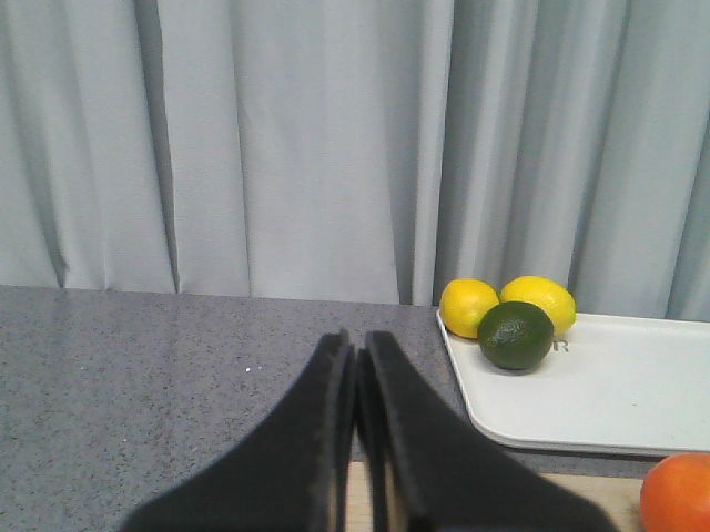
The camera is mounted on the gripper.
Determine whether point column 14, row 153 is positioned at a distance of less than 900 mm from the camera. yes
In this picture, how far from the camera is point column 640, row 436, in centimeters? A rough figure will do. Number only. 45
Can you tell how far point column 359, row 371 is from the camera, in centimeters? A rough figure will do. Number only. 12
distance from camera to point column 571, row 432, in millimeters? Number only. 450
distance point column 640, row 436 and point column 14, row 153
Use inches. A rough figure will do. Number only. 28
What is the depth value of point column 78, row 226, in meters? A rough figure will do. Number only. 0.65
